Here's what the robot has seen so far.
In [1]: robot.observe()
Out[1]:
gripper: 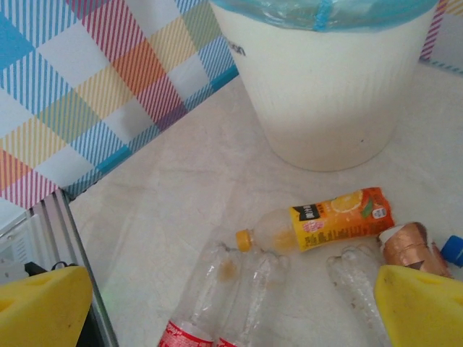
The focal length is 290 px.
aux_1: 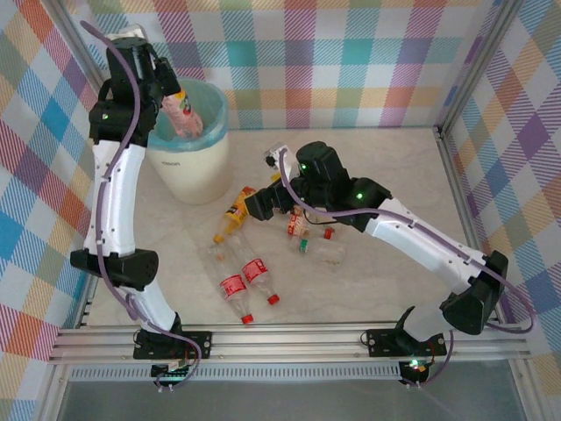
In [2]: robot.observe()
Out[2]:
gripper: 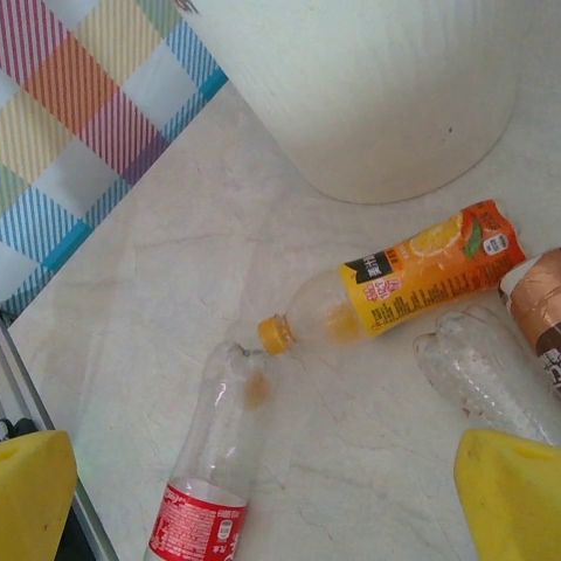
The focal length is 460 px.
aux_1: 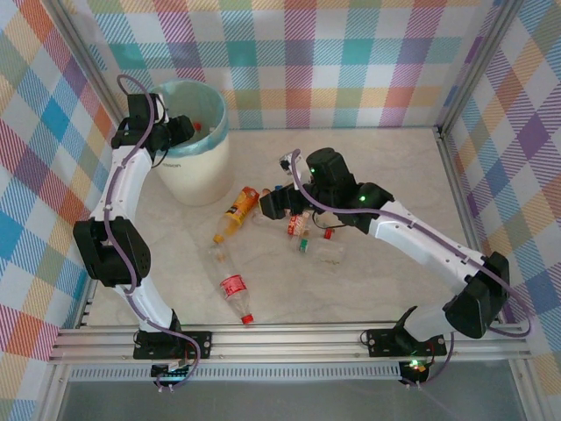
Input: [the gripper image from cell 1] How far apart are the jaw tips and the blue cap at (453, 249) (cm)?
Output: 33.8 centimetres, roughly.
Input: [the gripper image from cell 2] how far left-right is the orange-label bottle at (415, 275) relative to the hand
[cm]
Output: 11.0 centimetres right, more or less.
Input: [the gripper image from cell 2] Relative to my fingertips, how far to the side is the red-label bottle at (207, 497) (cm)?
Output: I'd say 3.9 centimetres left.
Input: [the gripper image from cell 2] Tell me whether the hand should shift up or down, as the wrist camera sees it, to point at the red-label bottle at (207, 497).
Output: Go down to aim at the red-label bottle at (207, 497).
